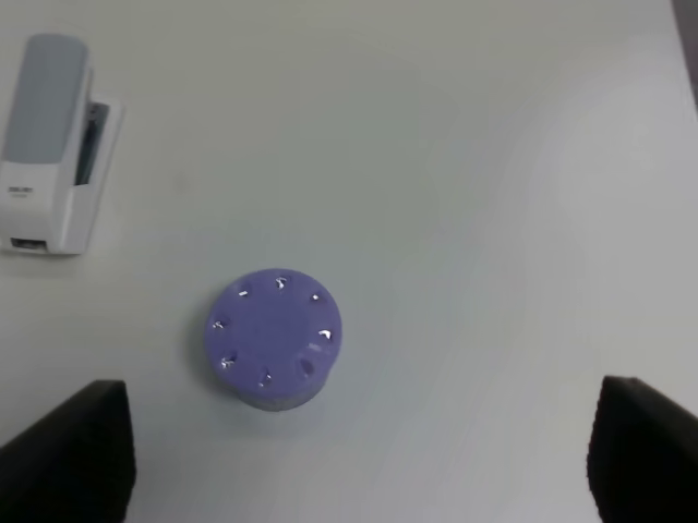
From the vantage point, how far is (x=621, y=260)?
1.520 ft

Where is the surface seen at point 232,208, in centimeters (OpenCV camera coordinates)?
(-8.3, -3.7, 46.5)

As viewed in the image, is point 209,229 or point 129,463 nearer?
point 129,463

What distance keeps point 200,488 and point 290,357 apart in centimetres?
9.5

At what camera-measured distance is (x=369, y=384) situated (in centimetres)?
41.2

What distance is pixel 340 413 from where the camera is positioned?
1.318 ft

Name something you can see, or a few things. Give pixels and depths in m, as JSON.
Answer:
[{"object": "purple lidded container", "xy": [273, 339], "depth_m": 0.360}]

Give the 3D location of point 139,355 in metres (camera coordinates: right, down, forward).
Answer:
(-0.131, 0.058, 0.412)

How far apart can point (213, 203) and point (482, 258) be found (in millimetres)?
191

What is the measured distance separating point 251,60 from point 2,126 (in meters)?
0.188

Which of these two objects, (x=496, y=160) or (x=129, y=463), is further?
(x=496, y=160)

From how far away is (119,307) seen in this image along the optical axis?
426mm

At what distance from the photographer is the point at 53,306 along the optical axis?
424 mm

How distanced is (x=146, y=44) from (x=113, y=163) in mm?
115

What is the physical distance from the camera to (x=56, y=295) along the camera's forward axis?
1.402 ft

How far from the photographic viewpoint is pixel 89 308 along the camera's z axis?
425 millimetres

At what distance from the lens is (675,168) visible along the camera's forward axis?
504 mm

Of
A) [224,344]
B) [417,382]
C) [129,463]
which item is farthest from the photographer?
[417,382]
